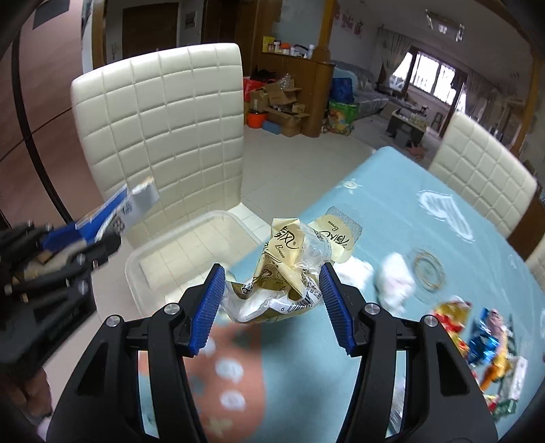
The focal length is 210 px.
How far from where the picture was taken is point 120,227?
13.6 cm

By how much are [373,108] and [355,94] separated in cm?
108.1

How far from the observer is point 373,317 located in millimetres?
67

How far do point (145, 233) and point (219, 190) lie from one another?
0.245 meters

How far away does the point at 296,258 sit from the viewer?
0.365 feet

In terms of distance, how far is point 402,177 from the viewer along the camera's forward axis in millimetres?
380

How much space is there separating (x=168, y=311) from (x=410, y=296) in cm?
24.8

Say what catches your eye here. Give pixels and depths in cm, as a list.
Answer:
- bin [164, 259]: 41.7 cm
- light blue tablecloth [392, 191]: 33.5 cm

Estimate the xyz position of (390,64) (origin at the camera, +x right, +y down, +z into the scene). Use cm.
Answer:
(304.2, -395.1, 365.1)

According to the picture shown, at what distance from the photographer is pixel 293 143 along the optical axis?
201.6 cm

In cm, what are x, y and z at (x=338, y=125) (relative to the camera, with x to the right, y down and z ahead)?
(79.7, -111.6, 226.5)

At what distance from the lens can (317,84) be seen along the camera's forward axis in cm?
175.1

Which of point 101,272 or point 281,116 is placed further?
point 281,116

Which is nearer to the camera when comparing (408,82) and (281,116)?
(281,116)

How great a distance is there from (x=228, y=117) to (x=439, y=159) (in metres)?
0.609

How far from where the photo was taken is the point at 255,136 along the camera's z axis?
2.030 metres

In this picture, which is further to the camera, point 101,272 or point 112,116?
point 101,272

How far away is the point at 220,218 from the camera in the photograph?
459mm
